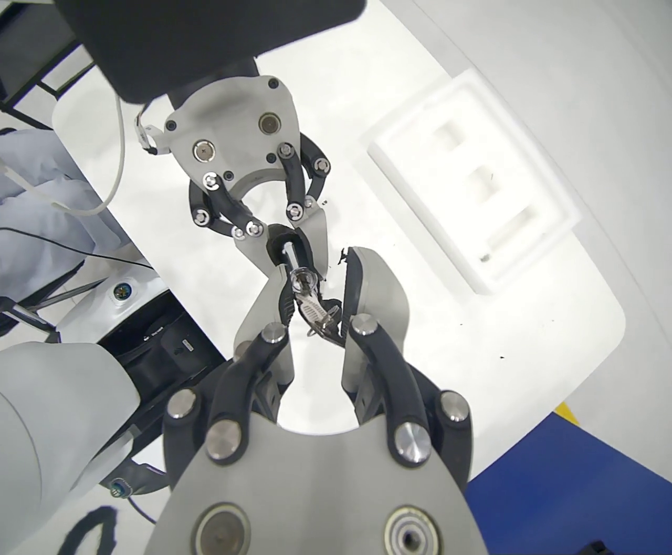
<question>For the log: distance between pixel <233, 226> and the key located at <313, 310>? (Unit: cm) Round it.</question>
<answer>About 7cm apart.</answer>
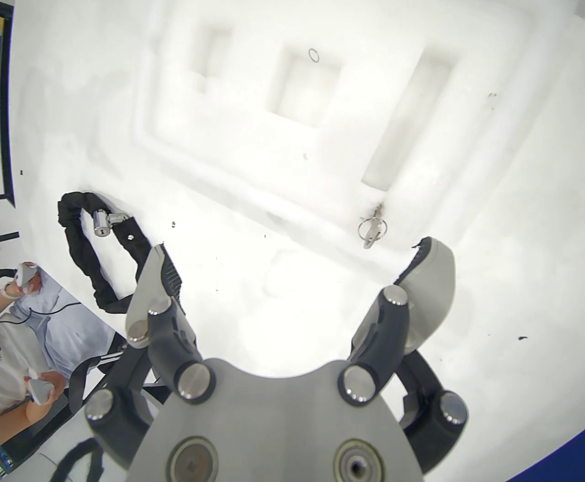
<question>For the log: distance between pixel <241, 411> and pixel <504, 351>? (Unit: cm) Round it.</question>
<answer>About 27cm apart.</answer>
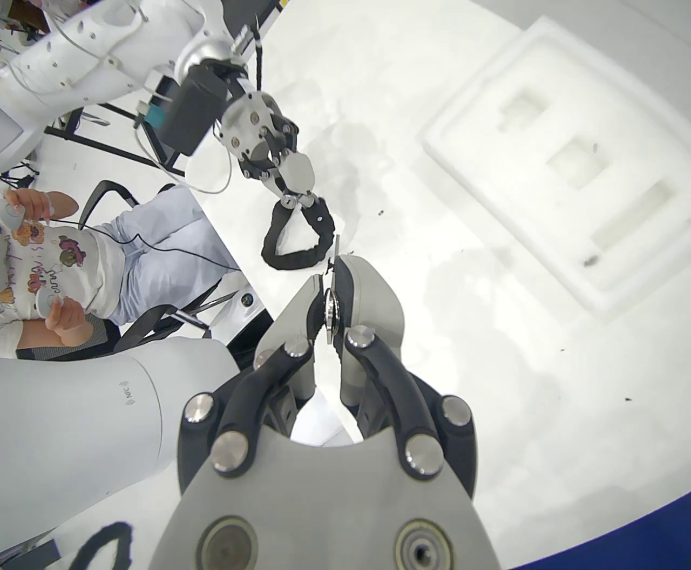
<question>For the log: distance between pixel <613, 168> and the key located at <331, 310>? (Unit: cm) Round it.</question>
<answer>About 37cm apart.</answer>
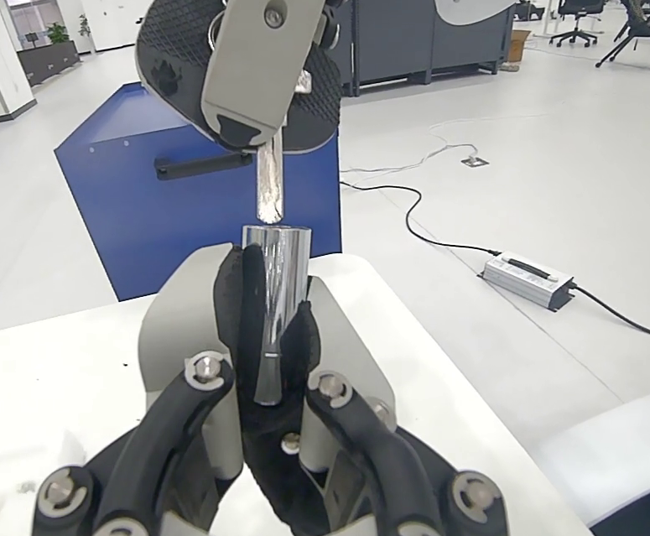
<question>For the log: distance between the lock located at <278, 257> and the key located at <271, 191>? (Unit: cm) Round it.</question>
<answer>About 2cm apart.</answer>
